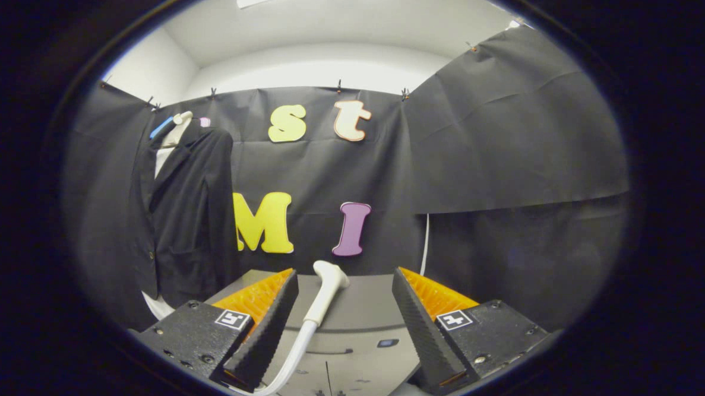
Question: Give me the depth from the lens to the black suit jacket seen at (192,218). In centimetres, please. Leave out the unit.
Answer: 37.2

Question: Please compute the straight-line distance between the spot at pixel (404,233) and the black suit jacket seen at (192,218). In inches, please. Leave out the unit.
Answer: 36.5

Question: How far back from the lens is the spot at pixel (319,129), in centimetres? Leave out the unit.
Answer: 92.3

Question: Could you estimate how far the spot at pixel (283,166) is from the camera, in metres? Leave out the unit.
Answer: 0.879

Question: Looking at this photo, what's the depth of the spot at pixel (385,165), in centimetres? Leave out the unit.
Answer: 98.7

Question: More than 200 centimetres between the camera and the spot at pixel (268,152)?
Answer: No.

